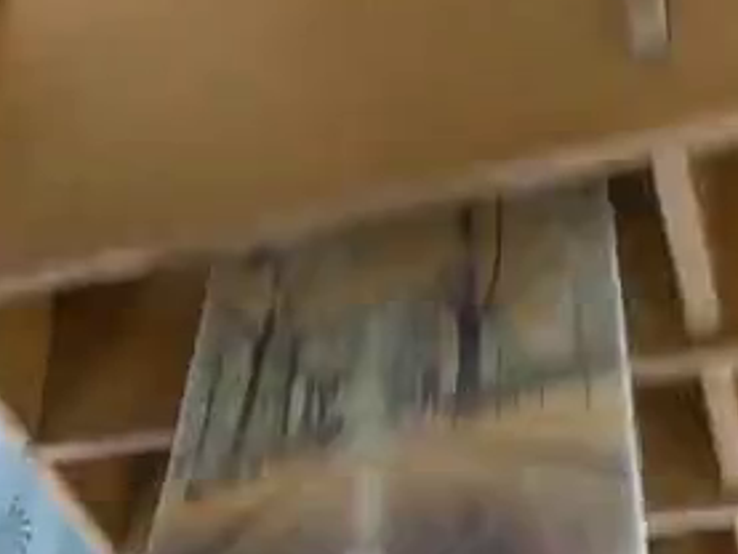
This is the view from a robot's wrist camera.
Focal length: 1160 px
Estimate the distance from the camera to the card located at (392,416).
~11.6 centimetres
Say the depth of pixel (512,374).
~11.4 centimetres
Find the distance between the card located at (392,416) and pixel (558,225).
~2.8 centimetres
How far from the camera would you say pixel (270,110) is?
~13.4 centimetres
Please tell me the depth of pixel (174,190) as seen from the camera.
~13.4 centimetres
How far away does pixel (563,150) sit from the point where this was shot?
~11.4 centimetres
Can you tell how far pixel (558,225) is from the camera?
~12.6 centimetres
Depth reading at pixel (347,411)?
~11.9 centimetres
